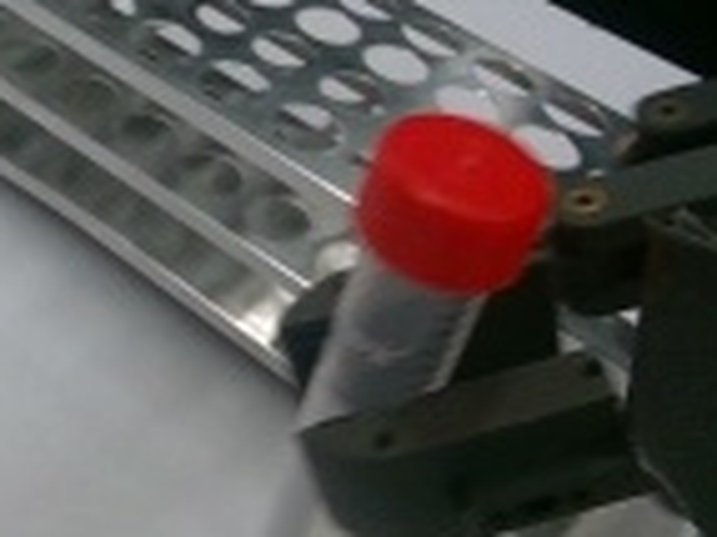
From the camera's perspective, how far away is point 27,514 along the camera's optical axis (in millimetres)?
254

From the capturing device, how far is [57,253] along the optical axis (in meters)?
0.32

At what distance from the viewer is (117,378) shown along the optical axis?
293 mm

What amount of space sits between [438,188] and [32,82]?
215 mm

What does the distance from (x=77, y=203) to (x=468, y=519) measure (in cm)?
19.7

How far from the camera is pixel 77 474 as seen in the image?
0.27 m

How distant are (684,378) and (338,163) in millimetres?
178

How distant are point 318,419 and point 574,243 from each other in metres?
0.05

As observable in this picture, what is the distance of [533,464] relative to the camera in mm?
144

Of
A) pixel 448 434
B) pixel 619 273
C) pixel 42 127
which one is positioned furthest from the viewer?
pixel 42 127

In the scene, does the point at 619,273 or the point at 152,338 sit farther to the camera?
the point at 152,338

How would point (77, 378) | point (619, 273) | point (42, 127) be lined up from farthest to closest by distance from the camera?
point (42, 127), point (77, 378), point (619, 273)

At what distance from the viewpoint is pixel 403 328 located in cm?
13.6

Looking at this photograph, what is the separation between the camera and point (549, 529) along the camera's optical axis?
276 mm

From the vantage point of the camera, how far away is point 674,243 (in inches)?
3.87

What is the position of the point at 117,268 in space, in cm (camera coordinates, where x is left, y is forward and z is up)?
(7.3, 32.4, 0.0)

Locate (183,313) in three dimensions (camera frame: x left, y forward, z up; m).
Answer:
(0.052, 0.318, -0.013)

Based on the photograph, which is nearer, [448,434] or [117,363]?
[448,434]

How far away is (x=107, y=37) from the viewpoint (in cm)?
27.9

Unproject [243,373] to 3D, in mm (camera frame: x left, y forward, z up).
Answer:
(33, 310, -30)

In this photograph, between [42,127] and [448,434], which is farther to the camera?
[42,127]

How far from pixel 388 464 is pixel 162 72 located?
164 mm
